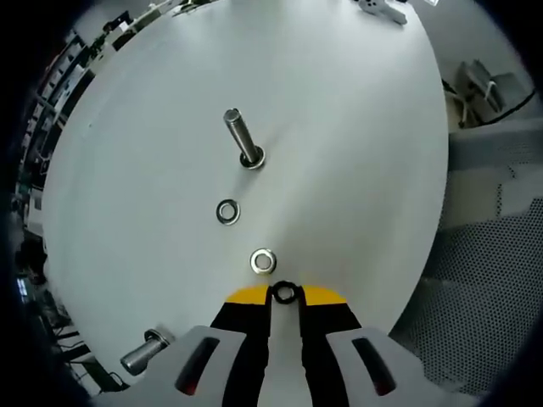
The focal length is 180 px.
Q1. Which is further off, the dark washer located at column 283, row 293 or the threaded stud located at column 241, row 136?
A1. dark washer

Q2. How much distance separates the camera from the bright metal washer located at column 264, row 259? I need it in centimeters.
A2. 12.9

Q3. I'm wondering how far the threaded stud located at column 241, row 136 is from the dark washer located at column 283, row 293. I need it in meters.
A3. 0.112

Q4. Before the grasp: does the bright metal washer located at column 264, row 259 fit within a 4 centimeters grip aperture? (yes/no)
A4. yes

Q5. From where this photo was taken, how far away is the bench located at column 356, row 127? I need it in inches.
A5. 5.5

